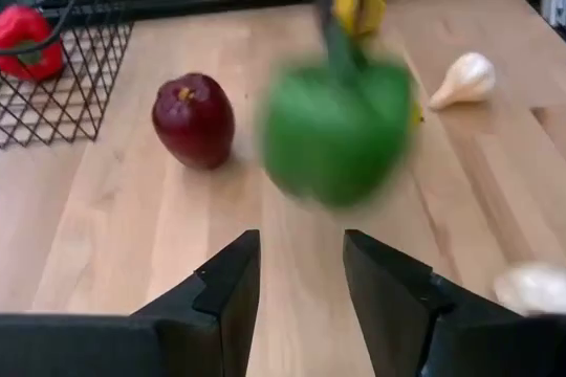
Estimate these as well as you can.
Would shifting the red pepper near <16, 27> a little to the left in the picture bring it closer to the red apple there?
no
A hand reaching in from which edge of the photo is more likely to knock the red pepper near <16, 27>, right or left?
left
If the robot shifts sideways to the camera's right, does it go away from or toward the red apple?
away from
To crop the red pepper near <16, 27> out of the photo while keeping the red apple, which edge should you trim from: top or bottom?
top
